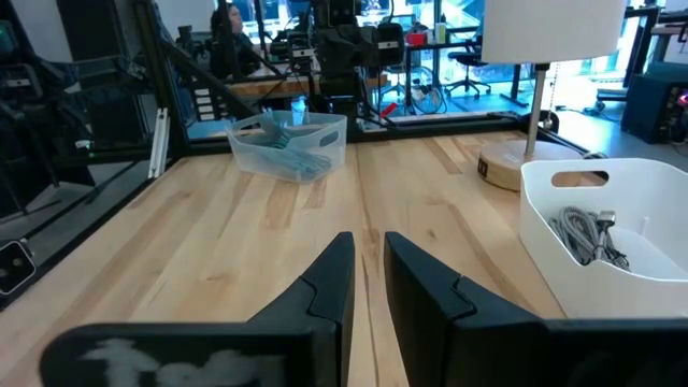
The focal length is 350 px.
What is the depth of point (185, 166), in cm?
69.7
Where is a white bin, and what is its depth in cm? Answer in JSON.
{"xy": [269, 133], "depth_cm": 70.9}
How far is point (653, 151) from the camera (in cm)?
272.7
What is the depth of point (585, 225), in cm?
34.1
